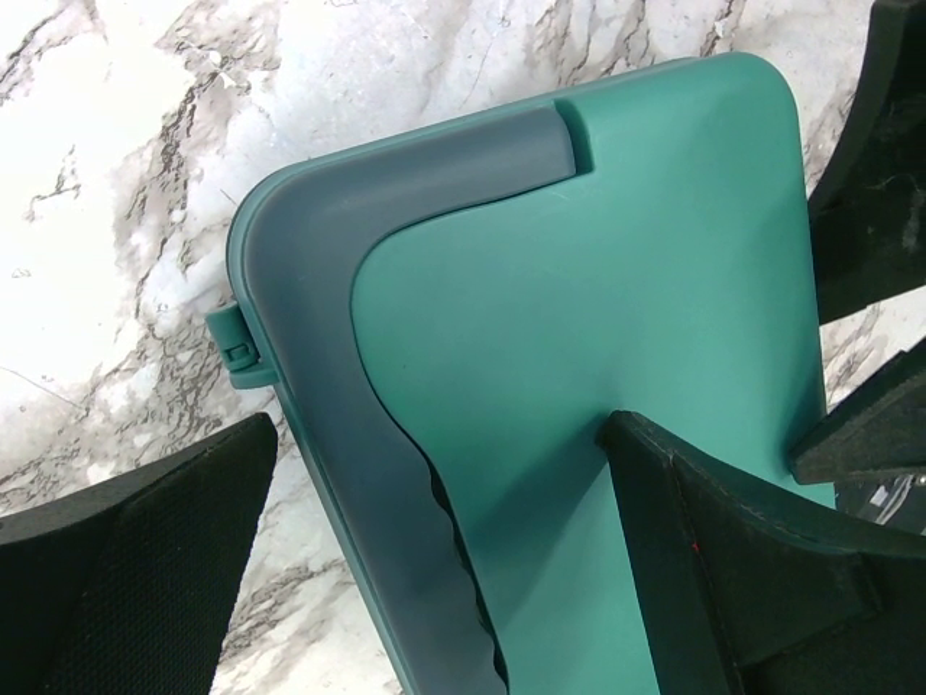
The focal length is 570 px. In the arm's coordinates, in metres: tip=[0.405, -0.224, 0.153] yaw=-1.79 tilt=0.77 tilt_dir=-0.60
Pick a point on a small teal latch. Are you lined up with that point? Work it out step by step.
Small teal latch: at (249, 372)
Where the gripper would land if lowered straight down: (440, 425)
Offset right in the image ≈ -0.045 m
Offset up in the image ≈ 0.020 m
Image right, in the arm's axes = (cos(yaw), sin(yaw)) = (cos(-1.79), sin(-1.79)) = (-0.217, -0.976)
Image up, in the arm's axes = (-sin(yaw), cos(yaw)) = (0.976, -0.217)
Move = offset right × image right + offset up × image up = -0.045 × (-0.217, -0.976) + 0.020 × (0.976, -0.217) = (0.029, 0.040) m
Goal = tip + move = (0.405, -0.224) + (0.029, 0.040) = (0.434, -0.184) m
Distance to move = √(0.029² + 0.040²) = 0.049 m
Lined up (within 0.02 m)? 0.049 ≥ 0.02, so no
